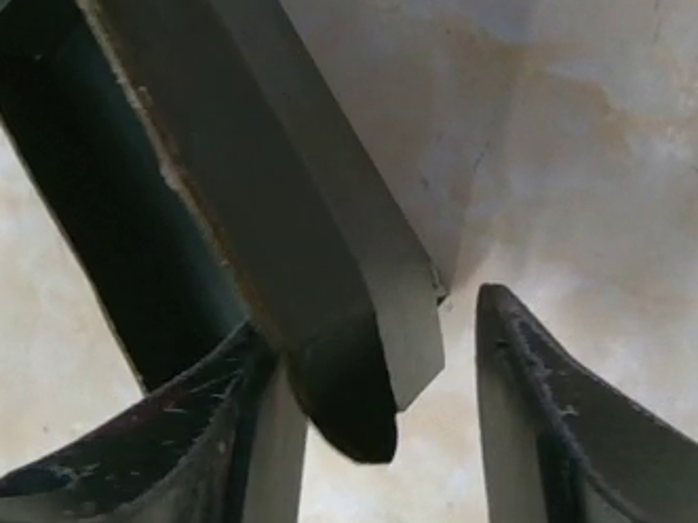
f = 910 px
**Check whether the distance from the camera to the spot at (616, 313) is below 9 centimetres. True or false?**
False.

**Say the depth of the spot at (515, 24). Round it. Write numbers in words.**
Twenty centimetres.

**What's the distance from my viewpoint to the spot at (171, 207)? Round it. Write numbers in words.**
Twenty-six centimetres.

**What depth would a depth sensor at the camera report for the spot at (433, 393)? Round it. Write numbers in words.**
Twenty-three centimetres.

